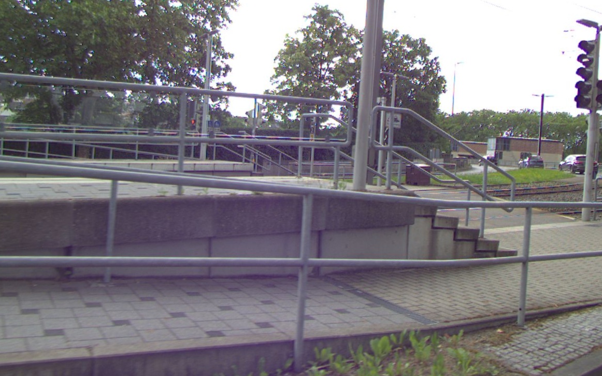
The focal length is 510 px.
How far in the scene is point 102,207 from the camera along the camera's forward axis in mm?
3903

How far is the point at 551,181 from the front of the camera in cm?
2450

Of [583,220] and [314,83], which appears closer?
[583,220]

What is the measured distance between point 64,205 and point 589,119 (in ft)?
36.8

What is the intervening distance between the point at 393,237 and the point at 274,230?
5.30ft

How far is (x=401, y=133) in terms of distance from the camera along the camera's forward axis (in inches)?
1640

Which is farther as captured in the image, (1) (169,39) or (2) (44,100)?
(2) (44,100)

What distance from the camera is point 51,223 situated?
3743 mm

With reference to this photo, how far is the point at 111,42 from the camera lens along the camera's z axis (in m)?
19.0

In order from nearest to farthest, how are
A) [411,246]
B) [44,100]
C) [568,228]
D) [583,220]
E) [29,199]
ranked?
[29,199], [411,246], [568,228], [583,220], [44,100]

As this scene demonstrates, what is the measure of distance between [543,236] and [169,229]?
6.65 metres

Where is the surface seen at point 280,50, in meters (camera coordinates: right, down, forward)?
(-1.59, -10.17, 38.59)

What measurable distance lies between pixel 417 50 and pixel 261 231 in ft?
122

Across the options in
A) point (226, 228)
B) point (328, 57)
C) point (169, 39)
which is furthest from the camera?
point (328, 57)

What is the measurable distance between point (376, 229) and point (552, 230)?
16.7 ft

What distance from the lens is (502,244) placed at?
7.87 meters

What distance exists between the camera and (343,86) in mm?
41861

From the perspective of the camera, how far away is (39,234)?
370 centimetres

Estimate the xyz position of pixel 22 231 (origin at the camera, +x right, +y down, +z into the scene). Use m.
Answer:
(-2.05, 0.31, 3.65)

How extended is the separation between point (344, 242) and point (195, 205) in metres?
1.77

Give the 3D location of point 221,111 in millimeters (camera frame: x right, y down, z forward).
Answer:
(-5479, -5058, 34464)

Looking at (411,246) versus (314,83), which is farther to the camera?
(314,83)

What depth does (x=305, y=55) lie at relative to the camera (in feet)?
119
